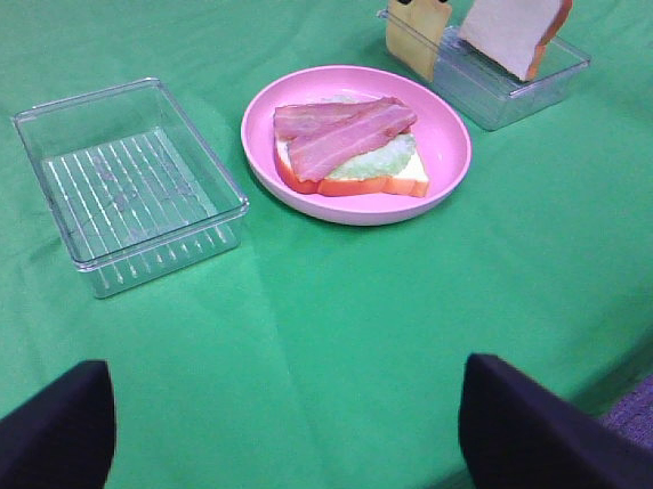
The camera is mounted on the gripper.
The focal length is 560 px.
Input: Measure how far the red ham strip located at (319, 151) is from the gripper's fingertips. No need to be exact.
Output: My estimate: 0.40 m.
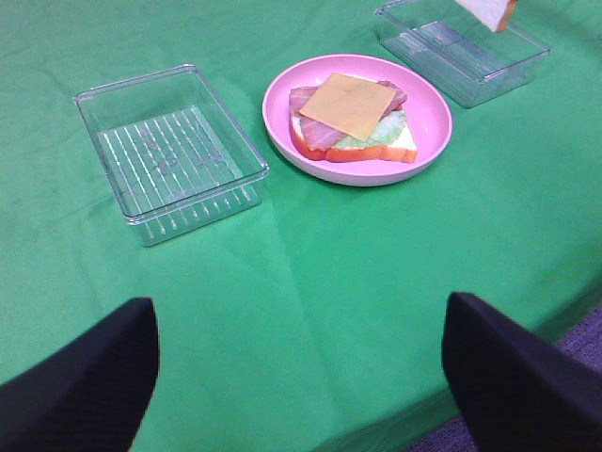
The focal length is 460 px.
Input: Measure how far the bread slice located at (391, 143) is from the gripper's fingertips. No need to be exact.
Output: My estimate: 0.40 m.
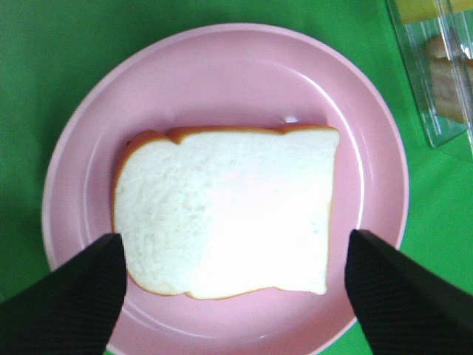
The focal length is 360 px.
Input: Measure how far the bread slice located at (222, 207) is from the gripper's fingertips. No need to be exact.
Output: My estimate: 0.09 m.
